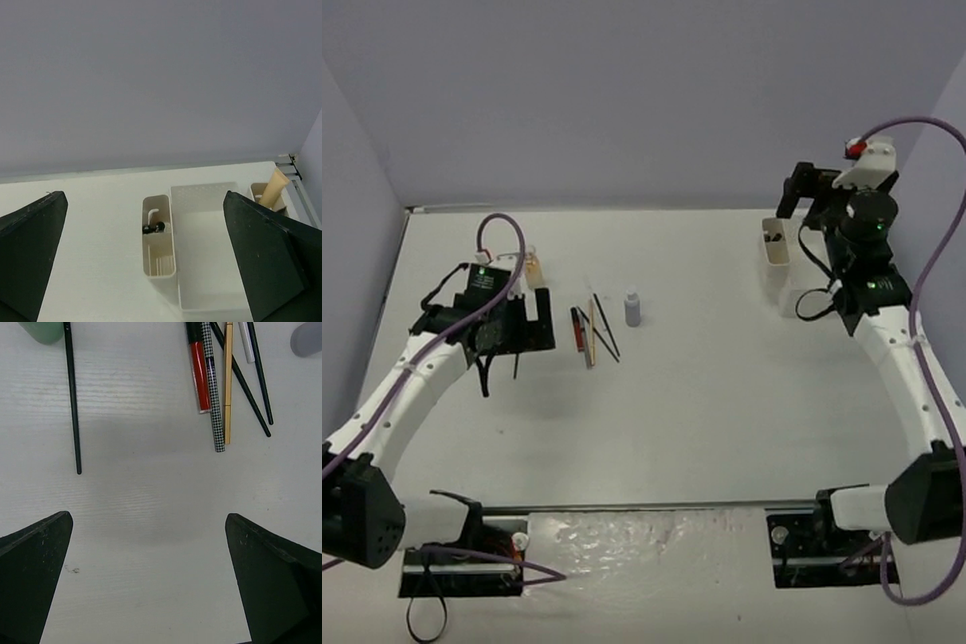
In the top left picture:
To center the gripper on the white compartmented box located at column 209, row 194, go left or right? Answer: The white compartmented box located at column 209, row 194? right.
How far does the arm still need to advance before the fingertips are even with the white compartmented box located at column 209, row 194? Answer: Roughly 19 cm ahead of the tips.
